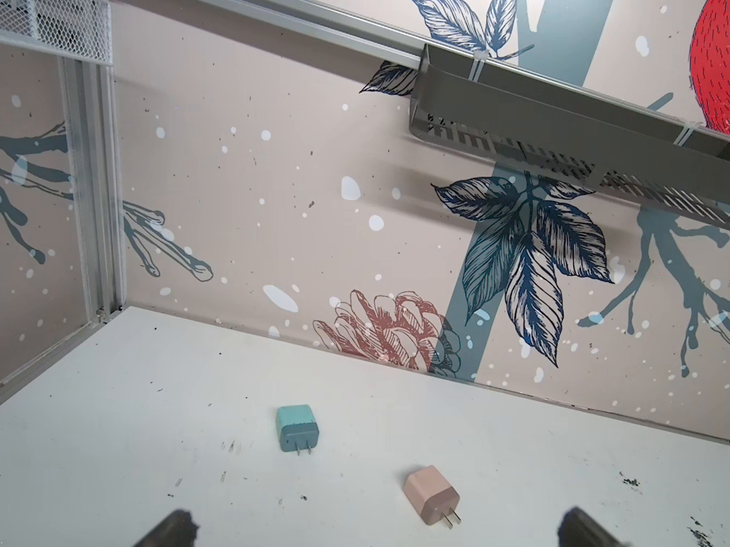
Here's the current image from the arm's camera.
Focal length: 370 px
[request] Suppose a calibration error shifted a marker from the teal plug at [298, 429] to the pink plug at [431, 495]. In which direction is the shift, left or right?
1: left
2: right
[reply] 2
[request] Scanning the image right to left, which of the pink plug at [431, 495] or the teal plug at [298, 429] would the arm reach last?
1: the pink plug
2: the teal plug
[reply] 2
